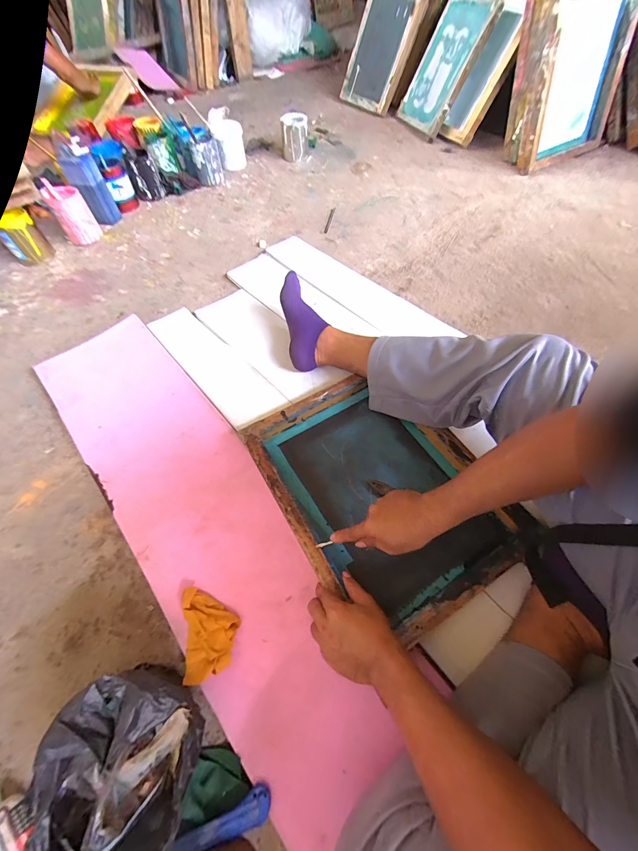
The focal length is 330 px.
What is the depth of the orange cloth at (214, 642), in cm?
51.0
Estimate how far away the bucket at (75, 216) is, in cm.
103.3
